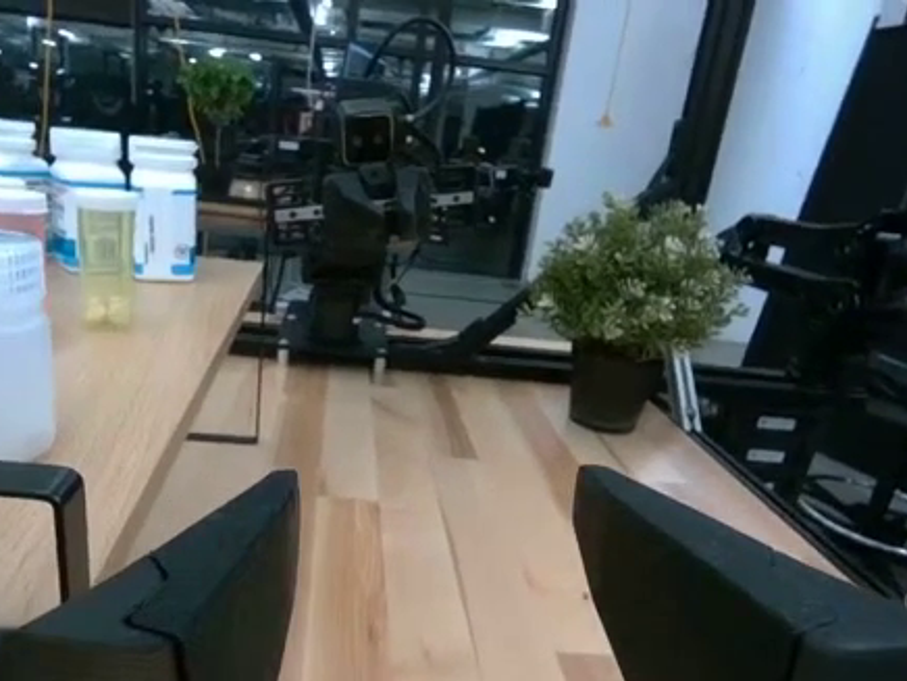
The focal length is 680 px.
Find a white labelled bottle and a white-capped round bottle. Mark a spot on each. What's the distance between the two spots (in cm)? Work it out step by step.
White labelled bottle: at (1, 153), depth: about 40.9 cm
White-capped round bottle: at (163, 169), depth: about 39.7 cm
Gap in the image plane: about 10.5 cm
Depth gap = 40.9 - 39.7 = 1.2 cm
Distance = sqrt(gap in the image plane^2 + depth gap^2) = sqrt(10.5^2 + 1.2^2) = 10.6 cm
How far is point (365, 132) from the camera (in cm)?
57.2
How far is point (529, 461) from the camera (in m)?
0.579
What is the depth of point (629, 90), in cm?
366.4
